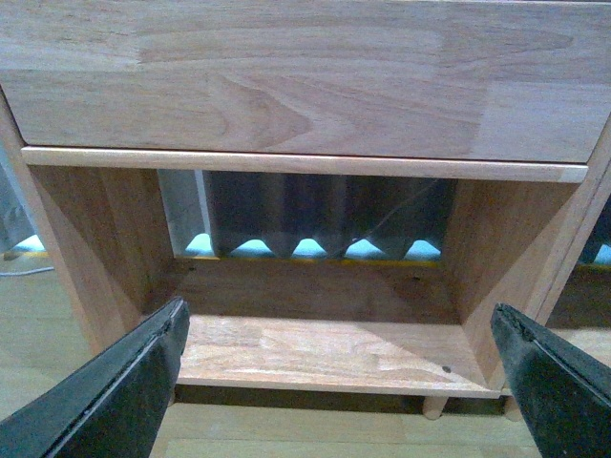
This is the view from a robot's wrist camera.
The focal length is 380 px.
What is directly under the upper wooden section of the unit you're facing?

An empty open shelf space.

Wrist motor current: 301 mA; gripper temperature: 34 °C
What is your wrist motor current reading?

301 mA

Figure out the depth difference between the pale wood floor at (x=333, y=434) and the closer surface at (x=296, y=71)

About 30.1 centimetres.

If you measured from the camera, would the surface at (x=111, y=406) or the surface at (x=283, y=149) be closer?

The surface at (x=111, y=406).

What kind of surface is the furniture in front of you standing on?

A pale wood-look floor.

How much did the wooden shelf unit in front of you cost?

I can't tell from the photo.

